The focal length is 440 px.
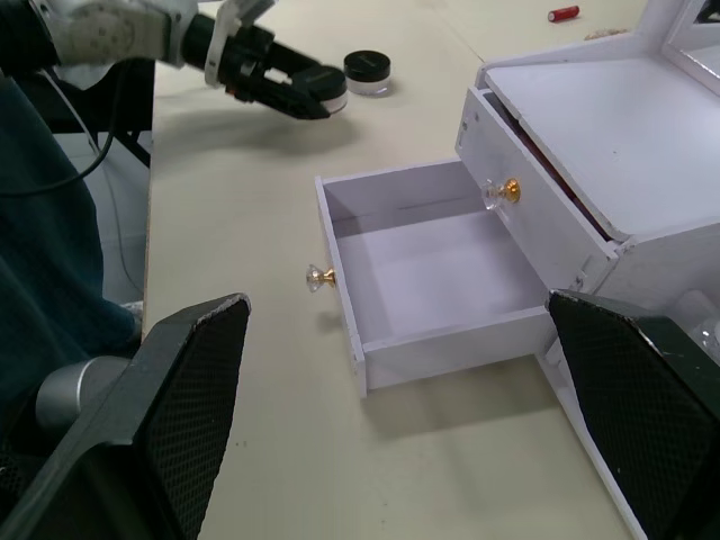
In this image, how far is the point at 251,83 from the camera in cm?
39.2

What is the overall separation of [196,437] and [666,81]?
0.326 m

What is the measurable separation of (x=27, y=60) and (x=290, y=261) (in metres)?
0.271

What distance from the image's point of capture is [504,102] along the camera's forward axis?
0.259 m

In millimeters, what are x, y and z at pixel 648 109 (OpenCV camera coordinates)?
(164, -89, 250)

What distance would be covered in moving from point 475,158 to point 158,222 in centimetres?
25.4

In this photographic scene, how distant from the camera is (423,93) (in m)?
0.486

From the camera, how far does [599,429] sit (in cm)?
8.5

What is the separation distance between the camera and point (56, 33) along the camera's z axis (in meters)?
0.350

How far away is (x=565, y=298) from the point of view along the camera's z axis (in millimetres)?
95

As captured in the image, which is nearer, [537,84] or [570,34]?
[537,84]

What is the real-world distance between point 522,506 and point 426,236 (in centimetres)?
18.3

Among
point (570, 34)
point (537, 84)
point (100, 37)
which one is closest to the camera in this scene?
point (537, 84)

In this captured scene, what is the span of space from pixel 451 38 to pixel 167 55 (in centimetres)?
35.6

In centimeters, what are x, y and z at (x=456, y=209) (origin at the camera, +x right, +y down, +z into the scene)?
(7.3, -4.4, 34.5)

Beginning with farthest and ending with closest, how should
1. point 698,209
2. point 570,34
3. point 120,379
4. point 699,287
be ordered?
point 570,34
point 699,287
point 698,209
point 120,379

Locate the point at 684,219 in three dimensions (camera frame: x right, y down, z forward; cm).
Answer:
(14.3, -2.0, 19.3)

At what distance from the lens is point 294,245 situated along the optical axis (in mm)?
343

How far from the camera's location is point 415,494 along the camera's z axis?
23.1 cm

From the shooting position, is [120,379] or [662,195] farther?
[662,195]

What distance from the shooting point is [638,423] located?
0.235 feet

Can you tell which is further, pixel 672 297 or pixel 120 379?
pixel 672 297

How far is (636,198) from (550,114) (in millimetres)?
73
